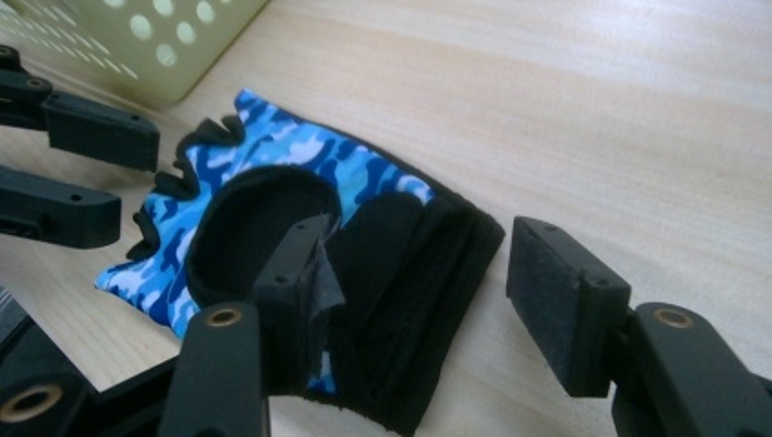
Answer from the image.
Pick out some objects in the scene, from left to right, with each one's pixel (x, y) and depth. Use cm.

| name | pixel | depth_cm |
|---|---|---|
| beige plastic basket | [148, 50] | 17.8 |
| blue camouflage glove | [406, 255] | 11.5 |

